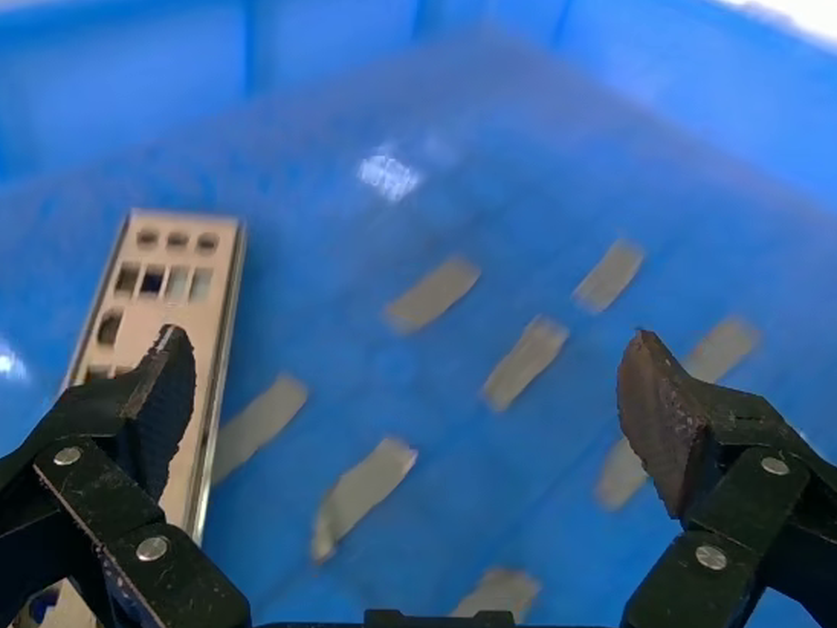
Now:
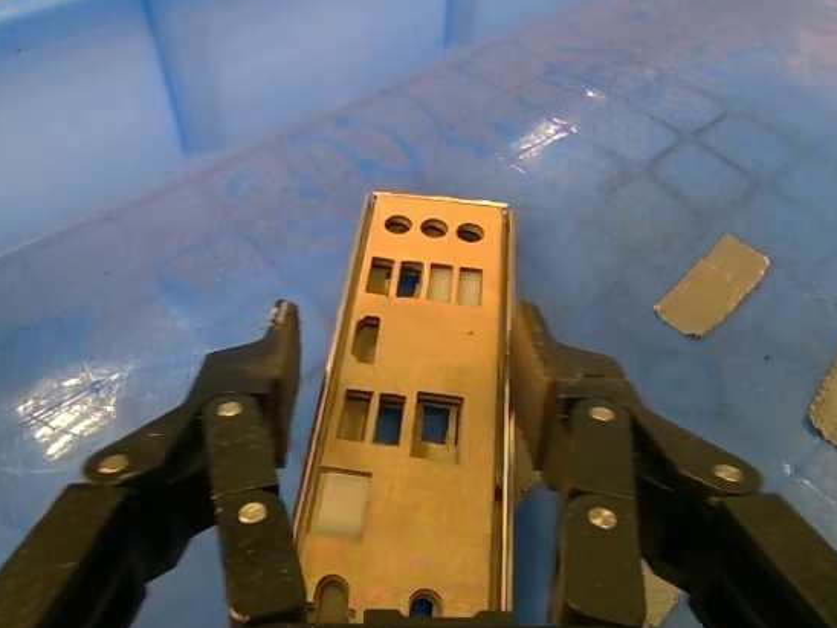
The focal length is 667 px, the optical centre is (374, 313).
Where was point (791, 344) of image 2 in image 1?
[484, 336]
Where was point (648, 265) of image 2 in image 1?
[386, 277]
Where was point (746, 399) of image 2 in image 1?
[442, 376]
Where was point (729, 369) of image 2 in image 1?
[434, 354]
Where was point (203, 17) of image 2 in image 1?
[13, 64]
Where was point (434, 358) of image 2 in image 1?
hidden
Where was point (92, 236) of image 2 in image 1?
out of view
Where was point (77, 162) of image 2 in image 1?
out of view
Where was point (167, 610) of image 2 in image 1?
out of view
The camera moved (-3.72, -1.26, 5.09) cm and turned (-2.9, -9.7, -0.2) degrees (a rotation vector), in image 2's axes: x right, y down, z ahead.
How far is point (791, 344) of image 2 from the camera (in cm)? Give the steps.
Same point in image 1: (484, 336)
Lens distortion: small
Corrected for the turn = (484, 336) rotated by (2.9, 9.7, 0.2) degrees = (604, 303)
Parallax in x = 604 − 791 = -187 px
Pixels from centre = 604 − 374 = 230 px
Depth = (focal length × move right − pixels from centre × move ahead) / parallax = (667 × (-3.72) − 230 × 5.09) / (-187) = (-2481.24 − 1170.7) / (-187) = -3651.94 / (-187) = 19.5 cm
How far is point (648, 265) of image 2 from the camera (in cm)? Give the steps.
Same point in image 1: (386, 277)
Lens distortion: small
Corrected for the turn = (386, 277) rotated by (2.9, 9.7, 0.2) degrees = (501, 242)
Parallax in x = 501 − 648 = -147 px
Pixels from centre = 501 − 374 = 127 px
Depth = (focal length × move right − pixels from centre × move ahead) / parallax = (667 × (-3.72) − 127 × 5.09) / (-147) = (-2481.24 − 646.43) / (-147) = -3127.67 / (-147) = 21.3 cm
